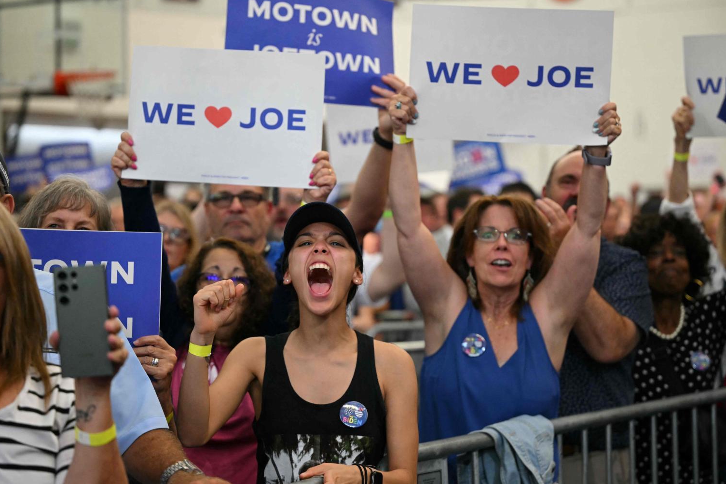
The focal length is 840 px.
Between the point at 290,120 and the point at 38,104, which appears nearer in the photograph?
the point at 290,120

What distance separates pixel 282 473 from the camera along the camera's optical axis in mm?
2610

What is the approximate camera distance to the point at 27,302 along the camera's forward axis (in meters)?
1.89

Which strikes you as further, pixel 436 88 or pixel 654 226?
pixel 654 226

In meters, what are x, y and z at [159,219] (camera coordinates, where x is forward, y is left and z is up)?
(4.80, 1.16, 0.13)

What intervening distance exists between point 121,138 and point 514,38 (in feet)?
5.53

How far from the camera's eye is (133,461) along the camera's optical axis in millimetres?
2171

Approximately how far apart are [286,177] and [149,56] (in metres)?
0.74

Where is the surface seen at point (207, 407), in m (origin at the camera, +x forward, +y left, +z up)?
(2.57, 0.48, -0.51)

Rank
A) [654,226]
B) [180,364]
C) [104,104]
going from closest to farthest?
1. [180,364]
2. [654,226]
3. [104,104]

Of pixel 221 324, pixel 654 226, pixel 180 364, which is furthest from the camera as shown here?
pixel 654 226

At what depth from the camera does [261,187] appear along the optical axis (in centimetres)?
438

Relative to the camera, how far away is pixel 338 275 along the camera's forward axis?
277cm

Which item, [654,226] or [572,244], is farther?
[654,226]

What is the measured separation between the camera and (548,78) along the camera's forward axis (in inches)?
140

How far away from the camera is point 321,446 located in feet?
8.49

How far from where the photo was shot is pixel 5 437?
1.81 metres

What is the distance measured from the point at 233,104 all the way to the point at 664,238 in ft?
7.53

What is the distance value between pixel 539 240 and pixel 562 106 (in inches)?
22.4

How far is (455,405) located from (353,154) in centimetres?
222

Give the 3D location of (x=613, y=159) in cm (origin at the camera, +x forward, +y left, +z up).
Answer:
(1989, -594, 194)

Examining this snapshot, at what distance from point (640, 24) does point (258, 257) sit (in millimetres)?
18399

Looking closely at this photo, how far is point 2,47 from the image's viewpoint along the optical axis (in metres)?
13.7
